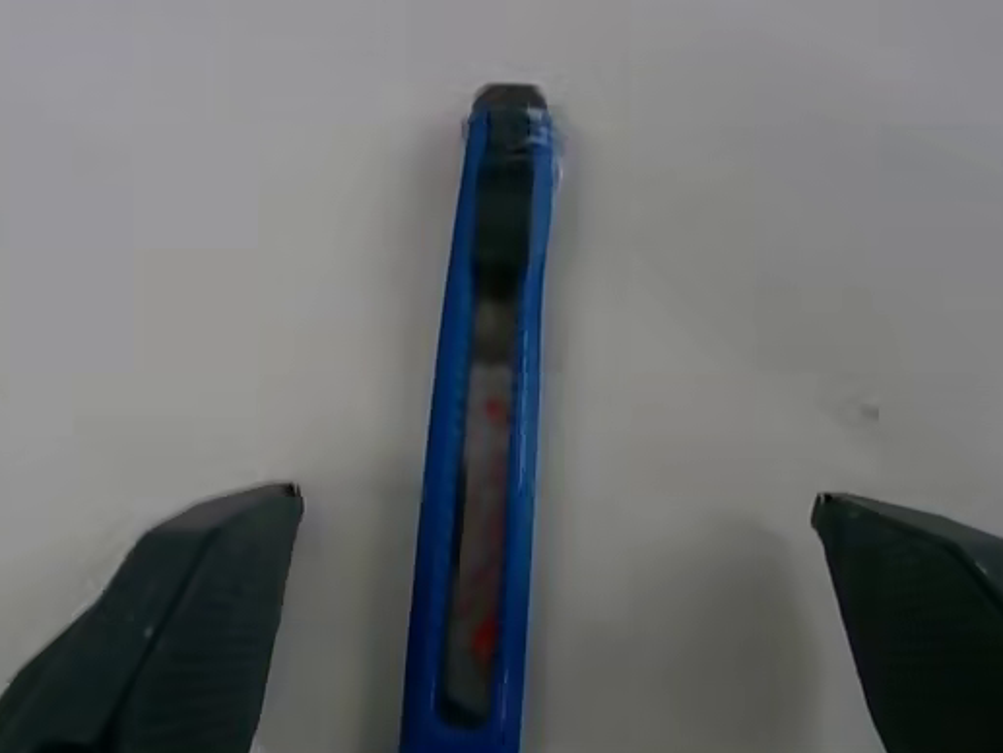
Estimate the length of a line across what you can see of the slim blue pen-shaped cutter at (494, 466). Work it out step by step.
Real span ≈ 1.4 cm
Edges: (427, 461), (534, 469)
Apparent span = sqrt((534 - 427)^2 + (469 - 461)^2) = 107 px
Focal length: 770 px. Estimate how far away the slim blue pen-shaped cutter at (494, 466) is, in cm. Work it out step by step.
Depth = focal length * real span / apparent span = 770 * 1.4 / 107 = 10.1 cm
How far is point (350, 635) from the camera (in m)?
0.097
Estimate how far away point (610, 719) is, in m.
0.095
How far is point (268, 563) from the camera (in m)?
0.085
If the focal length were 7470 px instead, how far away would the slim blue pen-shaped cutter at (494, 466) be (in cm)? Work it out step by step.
Depth = focal length * real span / apparent span = 7470 * 1.4 / 107 = 97.7 cm
